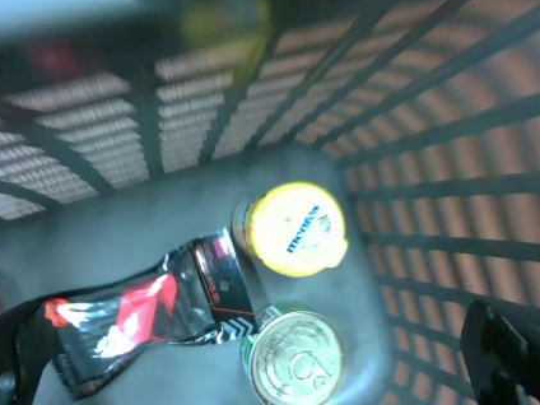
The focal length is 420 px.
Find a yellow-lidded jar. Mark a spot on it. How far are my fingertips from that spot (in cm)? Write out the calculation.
Where the fingertips would meet: pixel (252, 322), depth ≈ 9.5 cm
Yellow-lidded jar: pixel (292, 229), depth ≈ 24.1 cm
Forward = object depth − fingertip depth = 24.1 − 9.5 = 14.6 cm
Right of the fingertips ≈ 2.2 cm
Down from the fingertips ≈ -0.3 cm
Straight-line distance = √(forward² + right² + down²) = √(14.6² + 2.2² + (-0.3)²) = 14.8 cm
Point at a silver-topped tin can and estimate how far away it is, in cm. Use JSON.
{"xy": [293, 357], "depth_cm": 30.9}
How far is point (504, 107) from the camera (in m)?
0.180
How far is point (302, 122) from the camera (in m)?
0.281
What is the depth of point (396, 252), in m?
0.302
